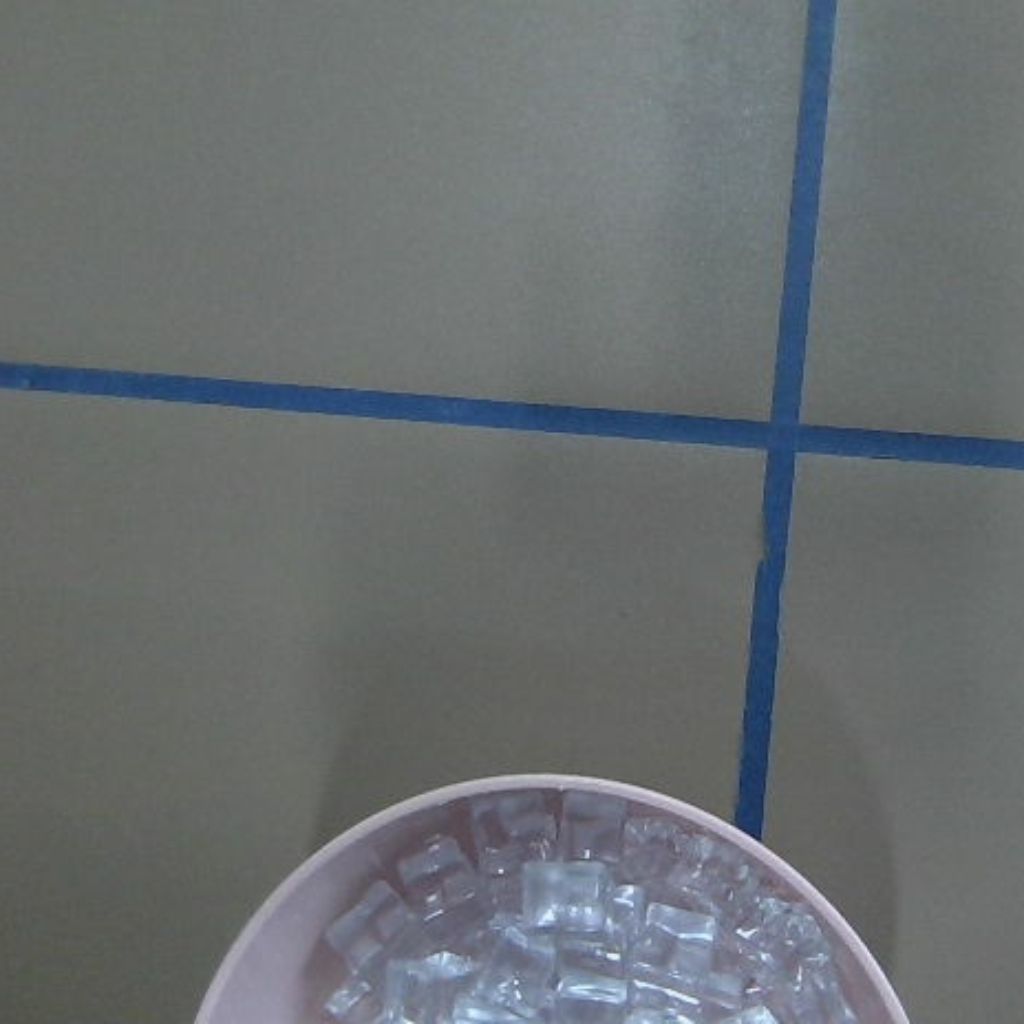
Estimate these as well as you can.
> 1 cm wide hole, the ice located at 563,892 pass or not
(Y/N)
N.
